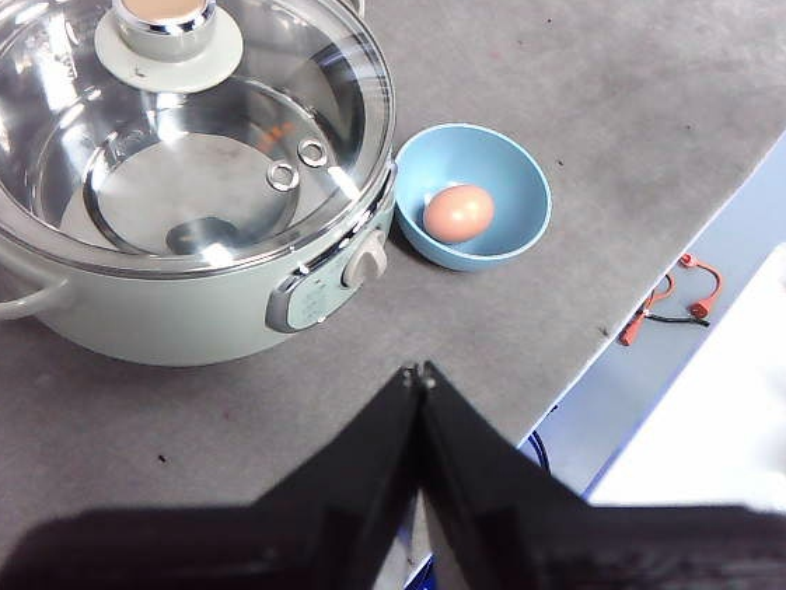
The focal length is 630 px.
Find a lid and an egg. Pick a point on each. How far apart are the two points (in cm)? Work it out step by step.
Lid: pixel (216, 121), depth ≈ 45.3 cm
Egg: pixel (458, 212), depth ≈ 46.6 cm
Gap across the image ≈ 18.5 cm
Depth gap = 46.6 − 45.3 = 1.3 cm
Straight-line distance = √(gap across the image² + depth gap²) = √(18.5² + 1.3²) = 18.5 cm
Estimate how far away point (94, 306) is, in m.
0.320
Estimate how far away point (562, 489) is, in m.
0.082
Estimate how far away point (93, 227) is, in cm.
40.7
